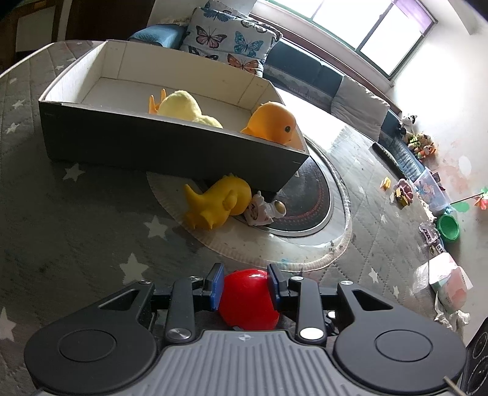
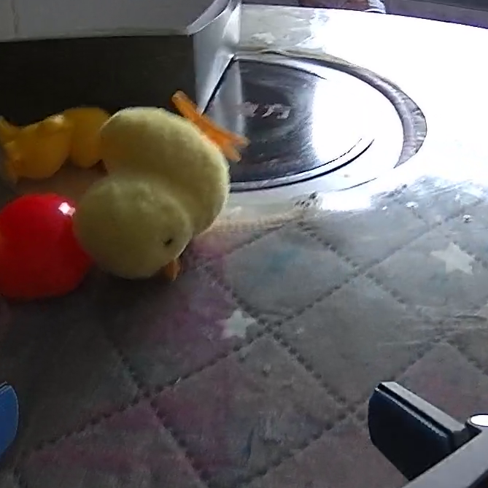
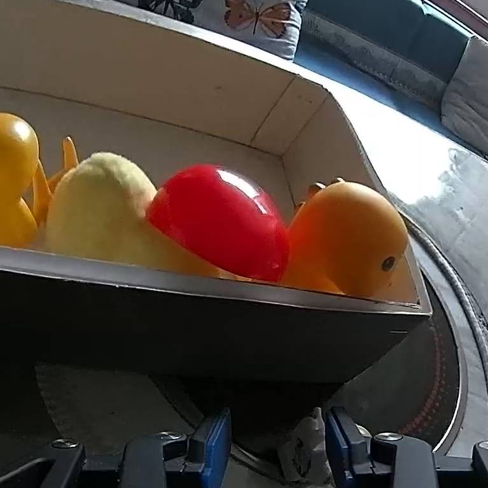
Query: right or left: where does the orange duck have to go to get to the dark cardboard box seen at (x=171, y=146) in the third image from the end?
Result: left
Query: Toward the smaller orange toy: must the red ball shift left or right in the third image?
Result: right
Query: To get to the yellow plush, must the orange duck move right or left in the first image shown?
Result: left
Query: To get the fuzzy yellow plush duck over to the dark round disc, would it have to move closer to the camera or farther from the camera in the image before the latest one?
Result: farther
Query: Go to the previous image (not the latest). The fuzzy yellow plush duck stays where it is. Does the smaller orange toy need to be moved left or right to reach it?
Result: right
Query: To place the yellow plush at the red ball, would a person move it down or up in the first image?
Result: down
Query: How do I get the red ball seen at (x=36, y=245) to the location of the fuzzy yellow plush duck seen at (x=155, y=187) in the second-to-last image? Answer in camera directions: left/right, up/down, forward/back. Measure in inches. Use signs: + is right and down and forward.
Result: [2.1, -0.9, -0.5]
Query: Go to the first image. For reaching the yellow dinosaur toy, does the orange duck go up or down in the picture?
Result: down
